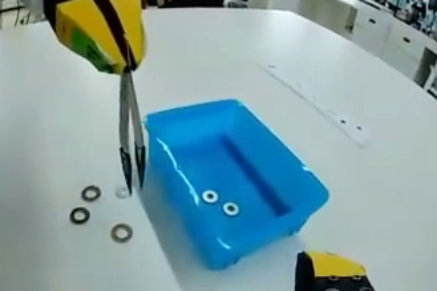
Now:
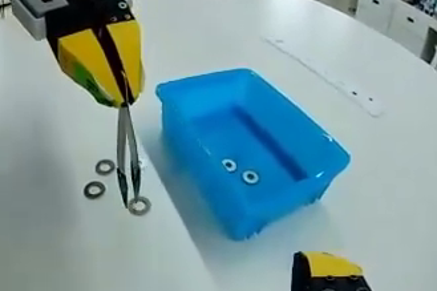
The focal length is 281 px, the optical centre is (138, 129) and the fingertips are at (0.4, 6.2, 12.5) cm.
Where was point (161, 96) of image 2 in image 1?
[147, 127]
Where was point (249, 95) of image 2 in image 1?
[235, 125]
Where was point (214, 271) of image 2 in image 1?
out of view
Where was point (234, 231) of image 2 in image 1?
[212, 262]
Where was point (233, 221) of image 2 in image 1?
[211, 252]
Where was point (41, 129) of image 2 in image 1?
[33, 144]
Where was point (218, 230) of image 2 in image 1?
[196, 260]
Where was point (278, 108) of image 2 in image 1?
[262, 140]
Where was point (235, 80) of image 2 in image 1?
[223, 110]
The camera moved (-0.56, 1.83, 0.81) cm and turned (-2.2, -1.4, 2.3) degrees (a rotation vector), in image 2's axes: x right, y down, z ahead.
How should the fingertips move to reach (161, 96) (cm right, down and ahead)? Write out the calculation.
Match in image 1: (147, 127)
Lens distortion: small
Without the rotation = (147, 127) rotated by (2.2, 1.4, -2.3) degrees = (154, 116)
Disparity in y = 116 - 96 = 20 px
Pixels from centre = 116 - 129 = -13 px
Depth = (focal length * move down - pixels from centre * move ahead) / disparity = (281 * 1.83 - (-13) * 0.81) / 20 = (514.23 - (-10.53)) / 20 = 524.76 / 20 = 26.2 cm
Right of the camera = (x - centre x) * depth / focal length = (161 - 138) * 26.2 / 281 = 2.1 cm
Down from the camera = (y - centre y) * depth / focal length = (96 - 129) * 26.2 / 281 = -3.1 cm
Offset = (right, down, depth) - fingertips = (2.1, -3.1, 26.2) - (0.4, 6.2, 12.5) = (1.7, -9.3, 13.7) cm
If I closed now, would that point be between the fingertips? no
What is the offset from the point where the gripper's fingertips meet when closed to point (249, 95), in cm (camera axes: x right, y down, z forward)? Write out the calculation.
Match in image 1: (235, 125)
Lens distortion: too large to triangulate
Estimated depth ≈ 31.1 cm
Right of the camera ≈ 13.0 cm
Down from the camera ≈ -4.1 cm
Offset = (right, down, depth) - fingertips = (13.0, -4.1, 31.1) - (0.4, 6.2, 12.5) = (12.6, -10.3, 18.6) cm
If I closed now, would that point be between the fingertips? no
